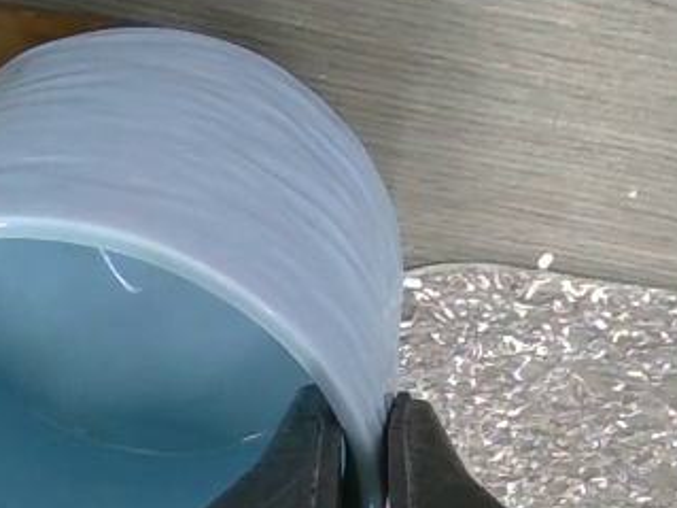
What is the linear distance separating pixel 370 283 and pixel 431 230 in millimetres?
101

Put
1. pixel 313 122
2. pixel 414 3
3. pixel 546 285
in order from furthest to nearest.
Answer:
pixel 546 285
pixel 414 3
pixel 313 122

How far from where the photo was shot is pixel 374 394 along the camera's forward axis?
13.0 centimetres

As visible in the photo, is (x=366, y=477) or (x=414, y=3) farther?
(x=414, y=3)

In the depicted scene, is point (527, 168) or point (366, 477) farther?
point (527, 168)

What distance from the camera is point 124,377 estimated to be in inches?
7.22

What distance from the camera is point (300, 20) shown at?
0.22m

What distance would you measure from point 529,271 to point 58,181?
158 millimetres

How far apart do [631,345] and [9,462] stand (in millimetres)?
170

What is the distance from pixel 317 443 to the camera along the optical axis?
117 millimetres

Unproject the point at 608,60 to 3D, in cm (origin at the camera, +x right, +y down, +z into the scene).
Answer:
(6.8, -4.8, 22.9)

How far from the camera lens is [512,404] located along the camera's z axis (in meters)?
0.27

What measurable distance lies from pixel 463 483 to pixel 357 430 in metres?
0.03

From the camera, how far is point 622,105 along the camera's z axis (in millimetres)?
234

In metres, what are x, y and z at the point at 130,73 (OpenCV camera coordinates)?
(-0.032, -0.028, 0.148)

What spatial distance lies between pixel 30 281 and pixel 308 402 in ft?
0.24

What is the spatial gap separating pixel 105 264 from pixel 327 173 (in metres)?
0.05

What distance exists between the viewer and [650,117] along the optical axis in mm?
235

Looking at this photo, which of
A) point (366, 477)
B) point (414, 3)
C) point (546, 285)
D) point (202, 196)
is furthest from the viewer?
point (546, 285)

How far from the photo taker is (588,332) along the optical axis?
0.842ft

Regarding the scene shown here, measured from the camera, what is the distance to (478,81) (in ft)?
0.76

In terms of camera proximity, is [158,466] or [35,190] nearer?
[35,190]

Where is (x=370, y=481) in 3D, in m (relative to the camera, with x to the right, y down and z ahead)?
(0.004, 0.026, 0.104)
